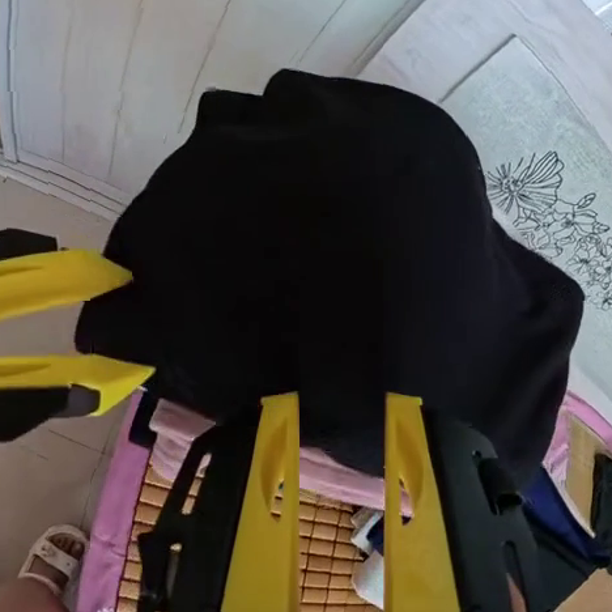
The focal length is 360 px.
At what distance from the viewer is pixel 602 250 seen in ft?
2.209

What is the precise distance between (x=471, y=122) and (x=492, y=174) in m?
0.116

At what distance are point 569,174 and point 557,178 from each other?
1.02 inches

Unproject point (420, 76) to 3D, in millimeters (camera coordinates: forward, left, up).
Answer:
(559, -180, 401)

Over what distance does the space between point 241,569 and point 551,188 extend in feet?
2.683

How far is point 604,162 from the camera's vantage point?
0.555 metres

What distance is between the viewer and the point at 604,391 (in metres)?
0.951

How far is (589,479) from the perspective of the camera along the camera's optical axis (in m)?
0.993

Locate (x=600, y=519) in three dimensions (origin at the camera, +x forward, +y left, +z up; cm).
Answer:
(87.5, -106.3, -70.2)

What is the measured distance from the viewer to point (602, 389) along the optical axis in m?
0.948

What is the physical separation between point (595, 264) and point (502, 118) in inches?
16.52

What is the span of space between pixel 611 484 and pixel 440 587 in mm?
1525

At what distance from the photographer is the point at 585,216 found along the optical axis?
25.25 inches

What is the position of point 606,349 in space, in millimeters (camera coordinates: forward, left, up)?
(842, -870, -78)

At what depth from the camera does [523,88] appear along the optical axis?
0.523 meters

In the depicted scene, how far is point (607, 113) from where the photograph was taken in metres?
0.493

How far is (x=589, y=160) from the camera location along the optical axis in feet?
1.851
